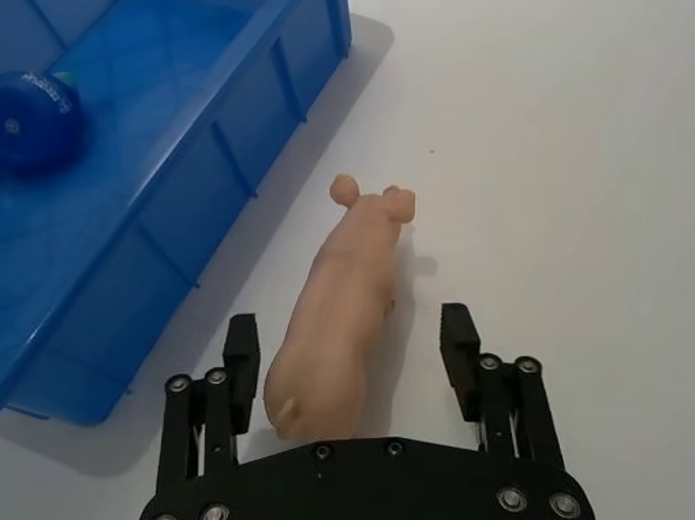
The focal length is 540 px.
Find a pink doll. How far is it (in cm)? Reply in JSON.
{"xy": [337, 298], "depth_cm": 16.2}
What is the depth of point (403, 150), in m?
0.248
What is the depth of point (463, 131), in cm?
25.0
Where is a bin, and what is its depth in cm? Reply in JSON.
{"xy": [307, 30], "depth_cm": 23.8}
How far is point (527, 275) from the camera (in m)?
0.208
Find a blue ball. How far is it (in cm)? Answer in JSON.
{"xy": [23, 122], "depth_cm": 25.1}
